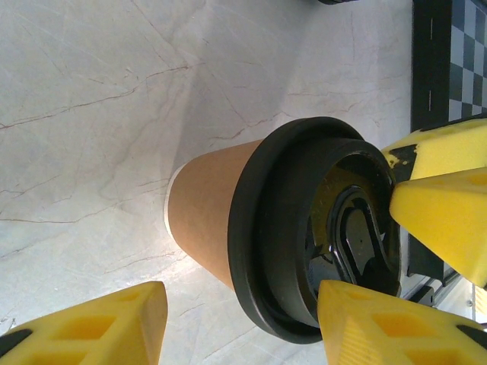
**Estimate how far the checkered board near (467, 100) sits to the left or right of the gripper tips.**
right: 285 millimeters

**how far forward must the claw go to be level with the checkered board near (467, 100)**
around 308 millimeters

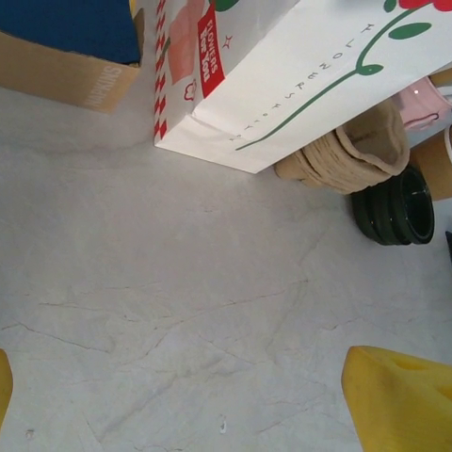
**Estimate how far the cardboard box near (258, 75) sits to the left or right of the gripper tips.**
right: 53 millimeters

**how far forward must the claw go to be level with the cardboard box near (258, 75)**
around 179 millimeters

